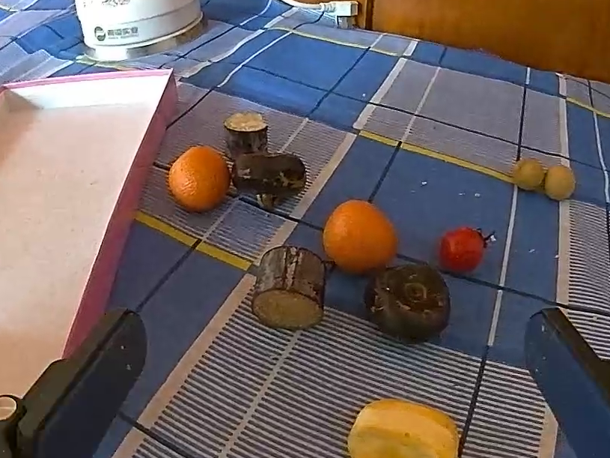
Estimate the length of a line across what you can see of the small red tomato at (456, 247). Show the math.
Physical size: about 2.8 cm
Edges: (439, 239), (483, 260)
Size in pixels = sqrt((483 - 439)^2 + (260 - 239)^2) = 49 px
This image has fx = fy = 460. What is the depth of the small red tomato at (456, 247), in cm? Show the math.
Depth = focal length * physical size / size in pixels = 460 * 2.8 / 49 = 26.3 cm
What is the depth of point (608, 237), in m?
0.286
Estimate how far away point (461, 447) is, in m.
0.175
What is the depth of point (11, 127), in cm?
34.8
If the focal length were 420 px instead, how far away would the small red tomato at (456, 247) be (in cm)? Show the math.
Depth = focal length * physical size / size in pixels = 420 * 2.8 / 49 = 24.0 cm
